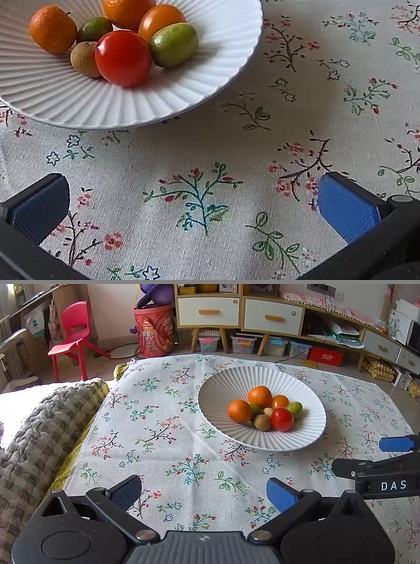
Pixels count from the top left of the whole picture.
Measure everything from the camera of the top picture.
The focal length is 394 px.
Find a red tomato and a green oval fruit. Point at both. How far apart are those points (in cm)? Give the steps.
Red tomato: pixel (123, 59), depth ≈ 24.2 cm
Green oval fruit: pixel (174, 44), depth ≈ 25.4 cm
Gap across the image ≈ 3.3 cm
Depth gap = 25.4 - 24.2 = 1.2 cm
Straight-line distance = √(gap across the image² + depth gap²) = √(3.3² + 1.2²) = 3.5 cm
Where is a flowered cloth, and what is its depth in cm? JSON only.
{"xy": [381, 64], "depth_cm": 30.0}
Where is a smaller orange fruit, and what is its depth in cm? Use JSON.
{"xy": [161, 19], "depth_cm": 27.2}
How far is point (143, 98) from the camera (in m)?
0.24
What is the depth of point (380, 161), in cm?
24.0
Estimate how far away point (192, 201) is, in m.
0.22
